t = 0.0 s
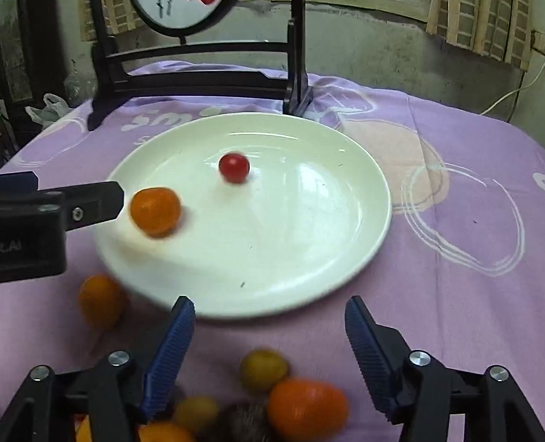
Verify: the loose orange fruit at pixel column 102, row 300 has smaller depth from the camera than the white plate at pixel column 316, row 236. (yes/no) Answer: Yes
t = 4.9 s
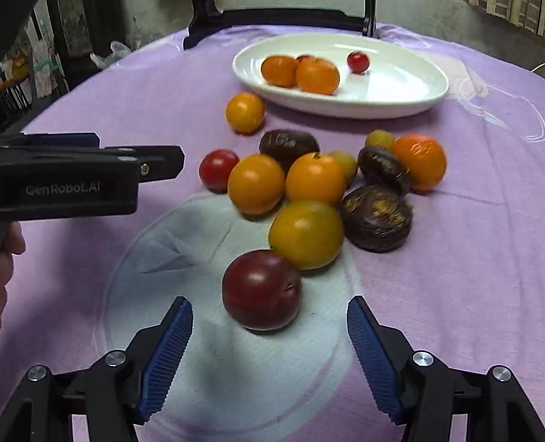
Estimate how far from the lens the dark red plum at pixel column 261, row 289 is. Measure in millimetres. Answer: Approx. 126 mm
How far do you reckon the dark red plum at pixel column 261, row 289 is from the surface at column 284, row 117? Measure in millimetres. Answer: Approx. 194 mm
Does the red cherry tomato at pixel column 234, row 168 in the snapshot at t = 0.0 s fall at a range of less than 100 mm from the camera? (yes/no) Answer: No
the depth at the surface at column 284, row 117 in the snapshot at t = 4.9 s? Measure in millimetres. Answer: Approx. 268 mm
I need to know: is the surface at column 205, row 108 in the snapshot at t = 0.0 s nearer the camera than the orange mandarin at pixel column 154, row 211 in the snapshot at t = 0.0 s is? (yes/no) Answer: No
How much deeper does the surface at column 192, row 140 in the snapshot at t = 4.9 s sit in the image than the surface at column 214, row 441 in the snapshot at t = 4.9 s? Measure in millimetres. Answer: Approx. 154 mm
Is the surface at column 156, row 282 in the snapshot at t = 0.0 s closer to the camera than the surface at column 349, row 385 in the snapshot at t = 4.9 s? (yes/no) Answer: No
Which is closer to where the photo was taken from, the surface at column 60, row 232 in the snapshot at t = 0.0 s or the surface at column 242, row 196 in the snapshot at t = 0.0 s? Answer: The surface at column 60, row 232 in the snapshot at t = 0.0 s
